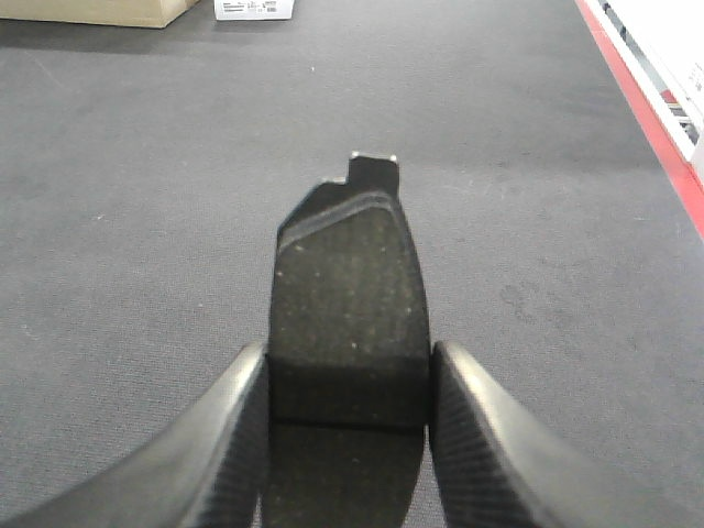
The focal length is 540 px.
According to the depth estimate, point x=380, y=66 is 85 cm from the camera.
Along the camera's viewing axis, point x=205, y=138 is 69 cm out.
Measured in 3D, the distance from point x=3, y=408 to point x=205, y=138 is 39 cm.
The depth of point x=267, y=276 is 50 cm.
